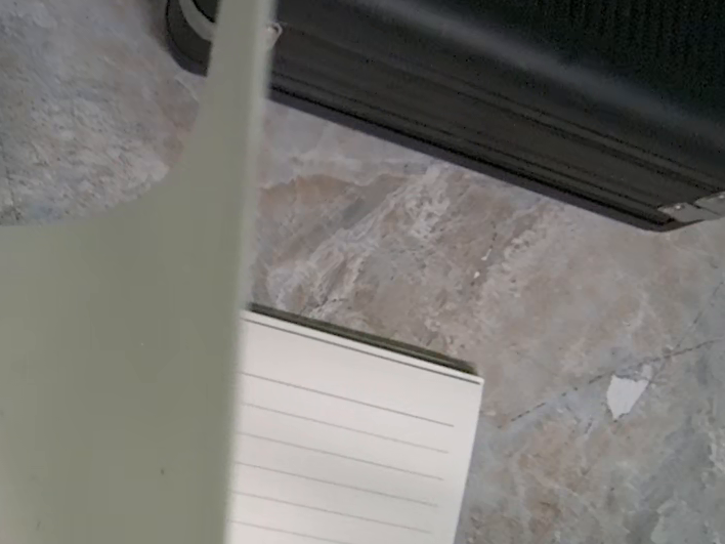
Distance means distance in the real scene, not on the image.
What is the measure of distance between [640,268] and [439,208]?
0.093 metres

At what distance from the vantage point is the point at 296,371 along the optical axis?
0.232 meters

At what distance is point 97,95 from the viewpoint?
215 millimetres

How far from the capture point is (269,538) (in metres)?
0.218

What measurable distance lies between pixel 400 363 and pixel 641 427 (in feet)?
0.368

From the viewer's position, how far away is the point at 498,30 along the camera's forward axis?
21.0 cm

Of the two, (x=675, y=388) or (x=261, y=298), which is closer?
(x=261, y=298)

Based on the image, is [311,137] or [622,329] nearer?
[311,137]

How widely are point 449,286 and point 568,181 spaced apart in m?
0.050

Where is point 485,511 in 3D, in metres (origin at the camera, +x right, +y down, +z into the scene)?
(0.044, 0.084, 0.263)

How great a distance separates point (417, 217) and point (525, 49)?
0.221 feet

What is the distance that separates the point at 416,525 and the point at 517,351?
7.3cm

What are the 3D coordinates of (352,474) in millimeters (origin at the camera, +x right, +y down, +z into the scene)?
(-3, 65, 237)

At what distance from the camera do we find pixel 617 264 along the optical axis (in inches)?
12.17

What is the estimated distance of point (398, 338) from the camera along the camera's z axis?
25.5 cm

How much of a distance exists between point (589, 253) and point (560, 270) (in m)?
0.015

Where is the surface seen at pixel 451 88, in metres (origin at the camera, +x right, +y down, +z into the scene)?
(0.021, -0.045, 0.217)

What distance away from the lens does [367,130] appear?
0.838 feet

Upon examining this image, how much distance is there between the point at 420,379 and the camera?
0.838 feet

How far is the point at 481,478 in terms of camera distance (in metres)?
0.264

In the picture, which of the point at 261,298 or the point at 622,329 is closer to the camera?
the point at 261,298
